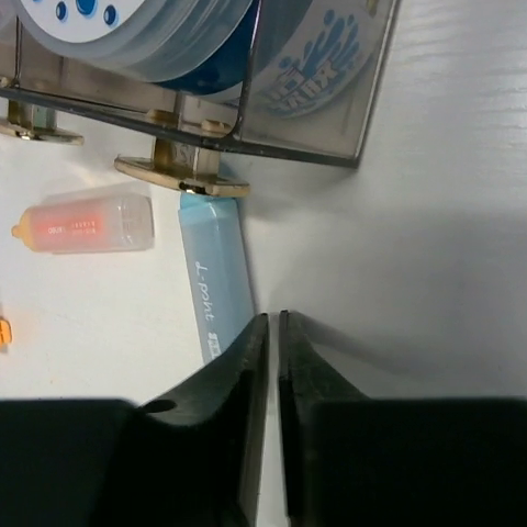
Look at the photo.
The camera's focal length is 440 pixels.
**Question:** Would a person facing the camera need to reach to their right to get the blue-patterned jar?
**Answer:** yes

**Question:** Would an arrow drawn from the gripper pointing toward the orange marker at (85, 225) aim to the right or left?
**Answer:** left

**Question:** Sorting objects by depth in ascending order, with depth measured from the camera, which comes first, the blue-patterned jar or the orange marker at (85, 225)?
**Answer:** the blue-patterned jar

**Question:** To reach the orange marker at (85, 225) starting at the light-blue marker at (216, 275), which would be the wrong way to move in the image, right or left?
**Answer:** right

